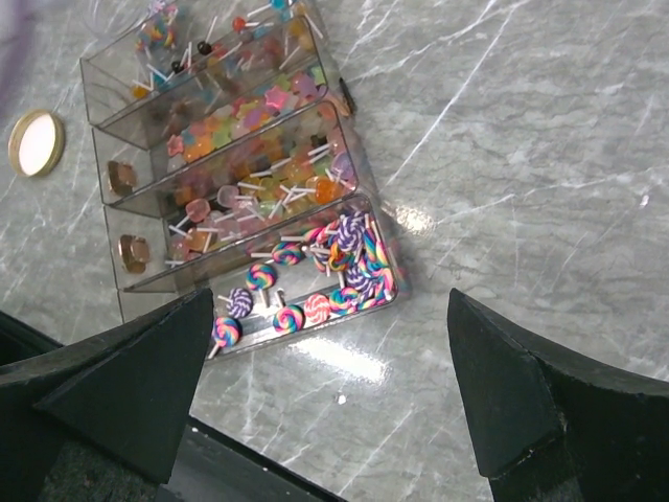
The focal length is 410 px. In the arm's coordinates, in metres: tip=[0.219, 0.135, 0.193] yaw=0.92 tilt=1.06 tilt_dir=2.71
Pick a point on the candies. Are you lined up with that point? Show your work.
Candies: at (278, 99)
Where the gripper would land if lowered straight down: (426, 305)
Error right in the image: about -0.125 m
Error up in the image: about 0.186 m
Image right, in the arm's axes = (cos(yaw), sin(yaw)) = (cos(0.92), sin(0.92)) = (0.606, 0.796)
Image up, in the arm's axes = (-sin(yaw), cos(yaw)) = (-0.796, 0.606)
Move = error right * image right + error up * image up = -0.125 * (0.606, 0.796) + 0.186 * (-0.796, 0.606) = (-0.224, 0.013) m
Target = tip + move = (0.219, 0.135) + (-0.224, 0.013) = (-0.005, 0.148) m
Length of the move = sqrt((-0.224)^2 + 0.013^2) = 0.224 m
Lined up (within 0.02 m)? 0.224 >= 0.02, so no
